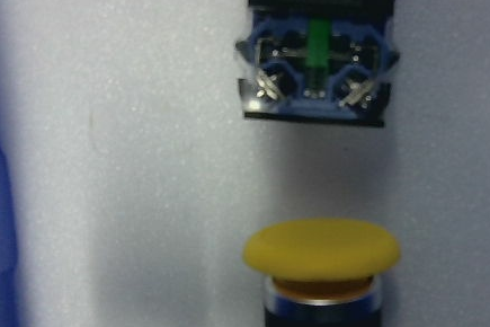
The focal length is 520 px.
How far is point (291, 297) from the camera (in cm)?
12.2
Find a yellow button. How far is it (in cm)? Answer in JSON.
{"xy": [321, 248], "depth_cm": 13.2}
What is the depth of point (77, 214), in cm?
15.1
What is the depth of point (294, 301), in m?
0.121
